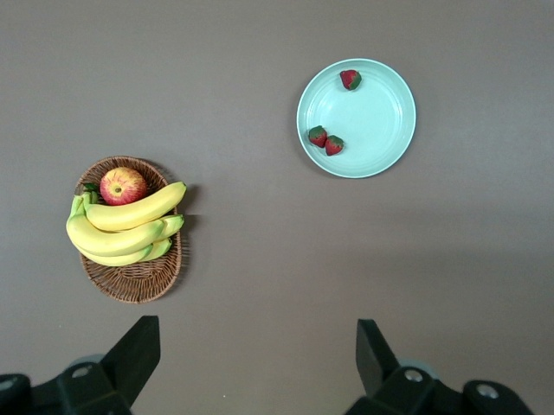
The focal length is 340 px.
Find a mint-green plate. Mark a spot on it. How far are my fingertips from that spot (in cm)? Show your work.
Where the fingertips would meet: at (258, 337), depth ≈ 16.4 cm
Mint-green plate: at (372, 117), depth ≈ 58.2 cm
Forward = object depth - fingertip depth = 58.2 - 16.4 = 41.8 cm
Right of the fingertips ≈ 17.2 cm
Down from the fingertips ≈ -22.6 cm
Total distance = sqrt(forward^2 + right^2 + down^2) = sqrt(41.8^2 + 17.2^2 + (-22.6)^2) = 50.5 cm
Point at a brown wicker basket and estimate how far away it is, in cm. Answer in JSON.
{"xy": [139, 283], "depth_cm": 65.4}
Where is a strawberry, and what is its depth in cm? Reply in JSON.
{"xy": [351, 78], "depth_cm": 55.3}
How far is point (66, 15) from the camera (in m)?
0.62
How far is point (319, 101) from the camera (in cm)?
58.5
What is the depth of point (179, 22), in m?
0.60
